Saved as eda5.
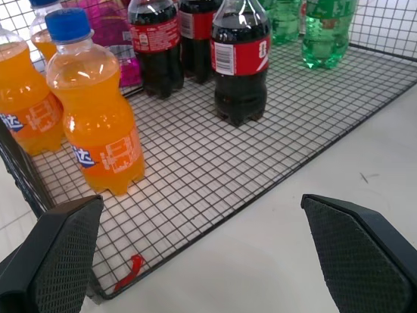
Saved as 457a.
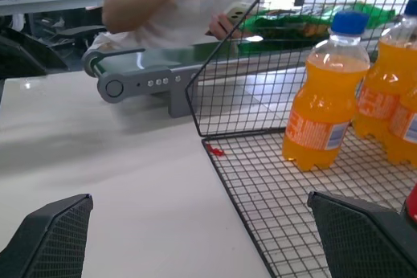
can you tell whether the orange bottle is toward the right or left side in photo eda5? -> left
